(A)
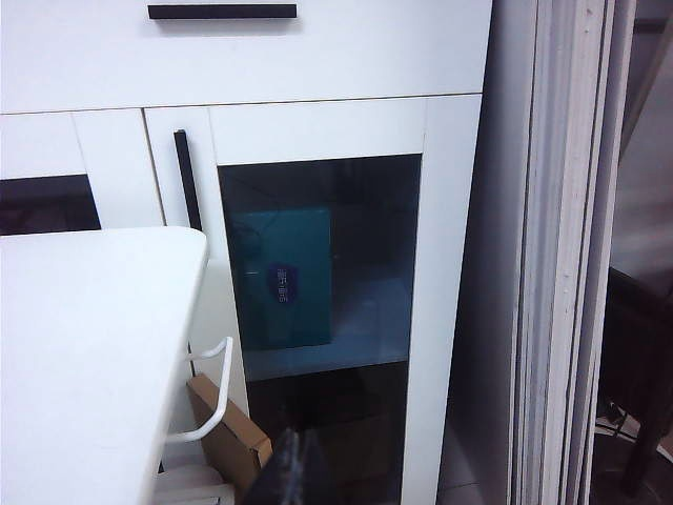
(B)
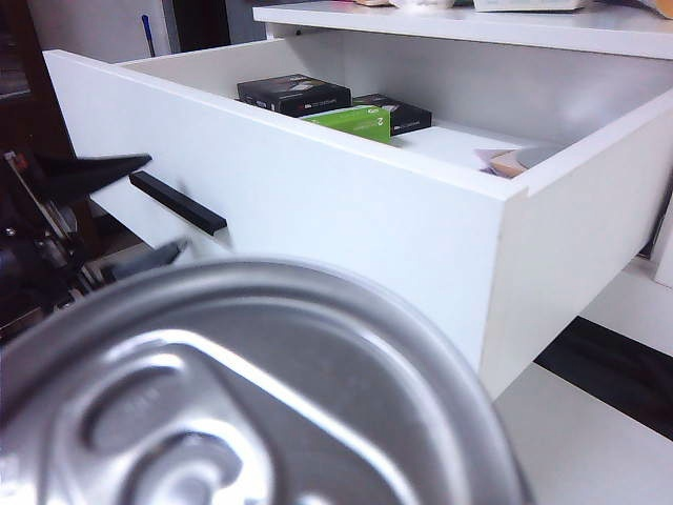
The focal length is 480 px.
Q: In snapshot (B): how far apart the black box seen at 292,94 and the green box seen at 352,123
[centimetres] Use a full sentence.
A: Measured in 3D, the distance from the black box seen at 292,94 to the green box seen at 352,123 is 8.6 centimeters.
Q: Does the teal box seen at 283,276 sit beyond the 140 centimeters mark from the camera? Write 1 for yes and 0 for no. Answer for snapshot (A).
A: 0
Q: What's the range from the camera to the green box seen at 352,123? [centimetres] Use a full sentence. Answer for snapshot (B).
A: The green box seen at 352,123 has a depth from the camera of 57.2 centimeters.
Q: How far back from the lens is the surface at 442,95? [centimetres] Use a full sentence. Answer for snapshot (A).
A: The image puts the surface at 442,95 at a depth of 58.6 centimeters.
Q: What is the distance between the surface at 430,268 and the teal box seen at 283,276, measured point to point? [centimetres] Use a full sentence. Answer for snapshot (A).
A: From the surface at 430,268 to the teal box seen at 283,276 it is 21.2 centimeters.
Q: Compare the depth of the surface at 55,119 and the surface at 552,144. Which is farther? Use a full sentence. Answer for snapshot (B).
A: Depth comparison of the surface at 55,119 and the surface at 552,144: the farther is the surface at 55,119.
